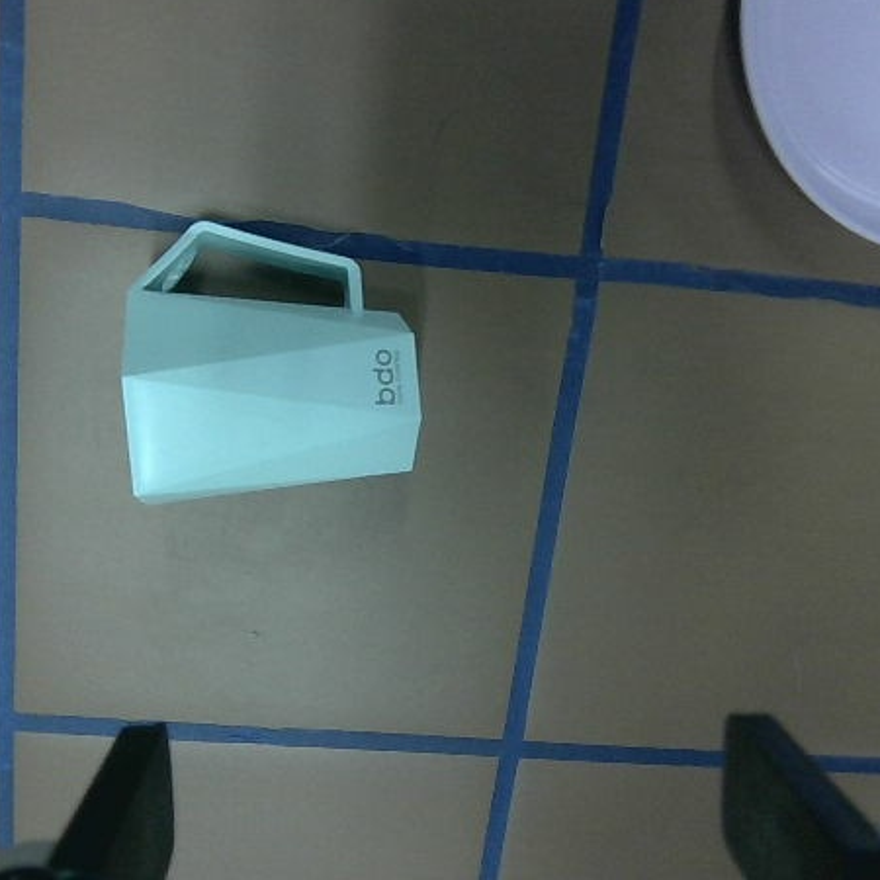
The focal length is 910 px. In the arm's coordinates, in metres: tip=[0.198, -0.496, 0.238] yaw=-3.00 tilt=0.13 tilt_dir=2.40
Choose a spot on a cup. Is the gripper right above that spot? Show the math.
Cup: pixel (270, 403)
Going straight down, the gripper lands at: (365, 463)
Gap right in the picture: about -0.035 m
Gap up in the picture: about 0.027 m
Picture right, in the arm's axes = (cos(yaw), sin(yaw)) = (cos(-3.00), sin(-3.00)) = (-0.990, -0.141)
Picture up, in the arm's axes = (-sin(yaw), cos(yaw)) = (0.141, -0.990)
Move = gap right * picture right + gap up * picture up = -0.035 * (-0.990, -0.141) + 0.027 * (0.141, -0.990) = (0.038, -0.022) m
New position = tip + move = (0.198, -0.496) + (0.038, -0.022) = (0.236, -0.518) m
Length of the move = sqrt(0.038^2 + (-0.022)^2) = 0.044 m
Lined up (within 0.02 m)? 0.044 >= 0.02, so no
